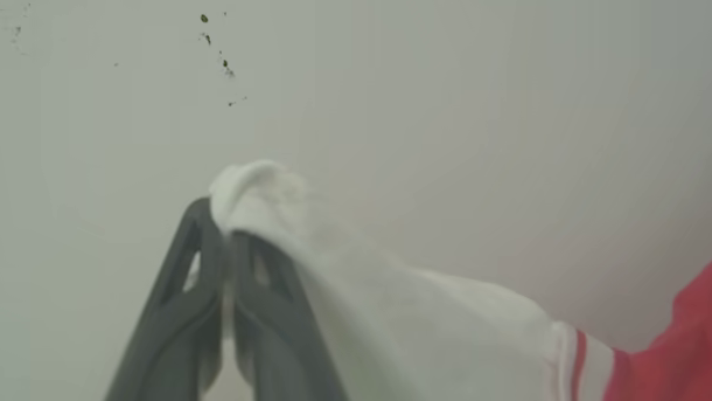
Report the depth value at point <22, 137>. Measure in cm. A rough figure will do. 33
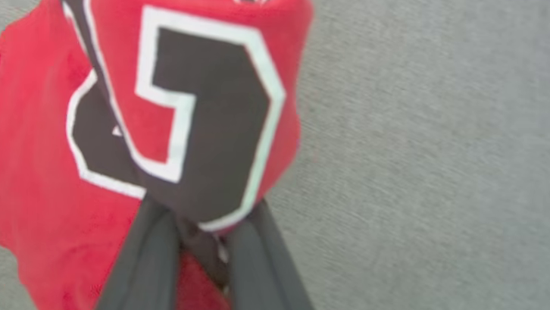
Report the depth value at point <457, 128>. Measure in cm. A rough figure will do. 25
